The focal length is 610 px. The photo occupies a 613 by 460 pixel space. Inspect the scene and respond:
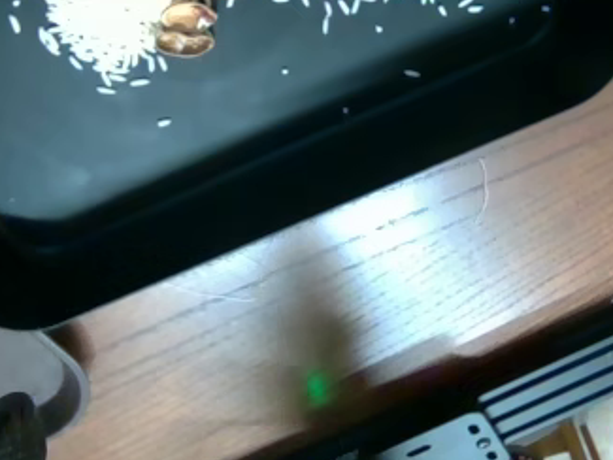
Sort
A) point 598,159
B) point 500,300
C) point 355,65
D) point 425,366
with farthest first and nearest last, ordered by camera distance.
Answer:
point 425,366, point 500,300, point 598,159, point 355,65

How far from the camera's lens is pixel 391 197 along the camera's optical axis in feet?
0.944

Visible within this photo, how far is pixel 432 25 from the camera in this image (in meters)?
0.237

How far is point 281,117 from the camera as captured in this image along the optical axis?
25.3cm

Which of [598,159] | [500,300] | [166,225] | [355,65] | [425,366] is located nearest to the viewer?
[355,65]

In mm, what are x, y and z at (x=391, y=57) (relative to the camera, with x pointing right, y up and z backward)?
(34, 69, -243)

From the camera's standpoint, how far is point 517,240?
315 millimetres

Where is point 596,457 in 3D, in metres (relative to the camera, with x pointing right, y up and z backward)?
(0.774, -0.605, -1.597)

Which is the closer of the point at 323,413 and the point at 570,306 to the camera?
the point at 570,306

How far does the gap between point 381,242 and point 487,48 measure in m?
0.106

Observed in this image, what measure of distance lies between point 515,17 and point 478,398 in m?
0.220

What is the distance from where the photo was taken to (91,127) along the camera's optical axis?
0.808ft

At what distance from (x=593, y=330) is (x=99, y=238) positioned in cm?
27.7

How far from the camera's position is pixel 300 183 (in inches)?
9.81

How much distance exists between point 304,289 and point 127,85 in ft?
0.444

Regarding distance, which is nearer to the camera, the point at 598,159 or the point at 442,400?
the point at 598,159

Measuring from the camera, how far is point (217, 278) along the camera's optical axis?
0.998 feet

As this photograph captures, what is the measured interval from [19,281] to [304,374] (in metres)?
0.164

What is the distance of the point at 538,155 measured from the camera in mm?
284

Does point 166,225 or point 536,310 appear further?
point 536,310

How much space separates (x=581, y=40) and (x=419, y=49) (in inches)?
2.45

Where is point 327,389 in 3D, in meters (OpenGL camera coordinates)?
(0.013, -0.095, -0.368)

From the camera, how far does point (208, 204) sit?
0.263m
